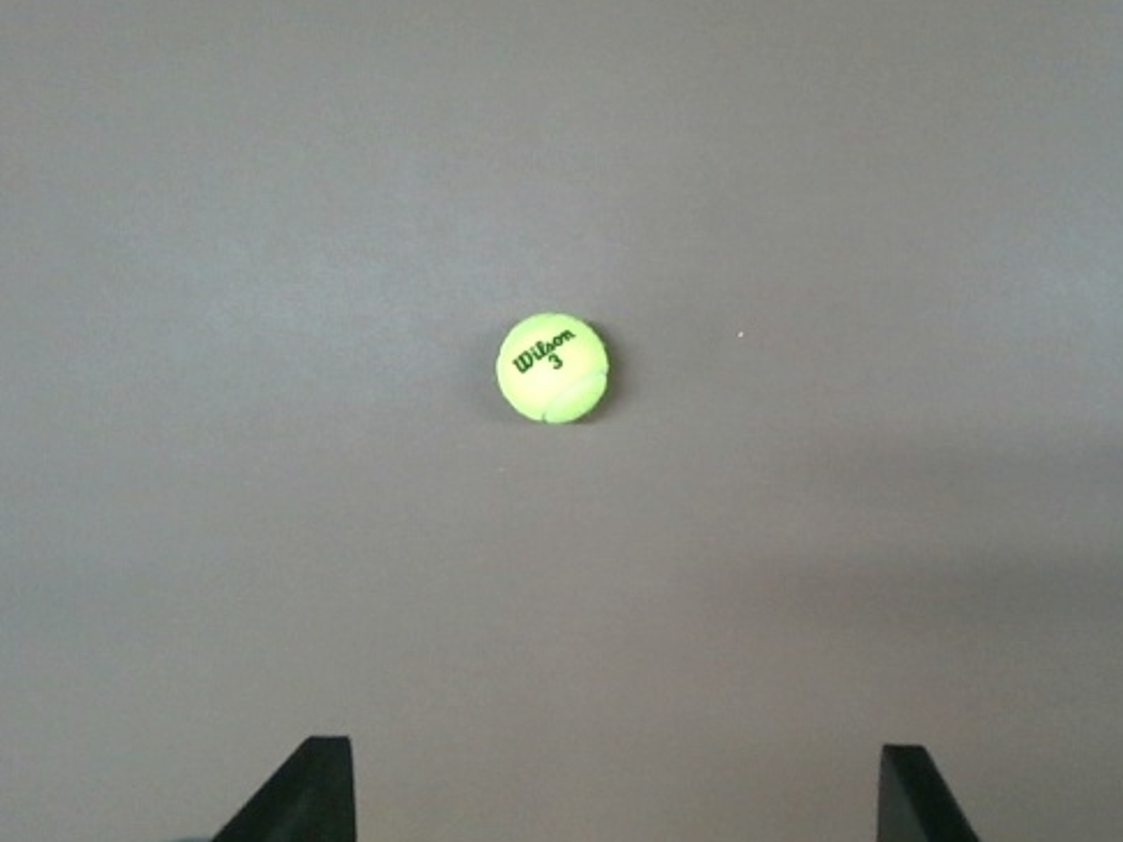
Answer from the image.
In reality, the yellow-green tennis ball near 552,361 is 6.7 cm wide.
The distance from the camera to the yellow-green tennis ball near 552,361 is 53.3 cm.
